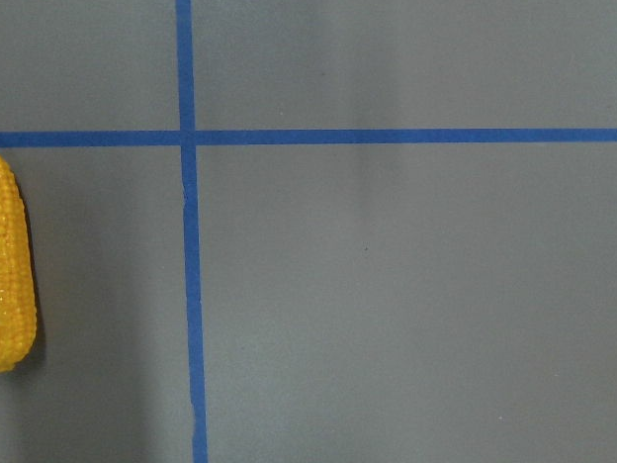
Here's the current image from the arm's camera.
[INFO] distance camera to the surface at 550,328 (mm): 353
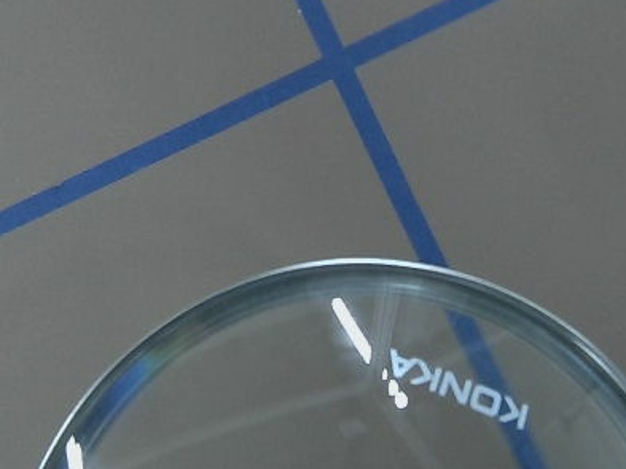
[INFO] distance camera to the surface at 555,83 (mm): 310
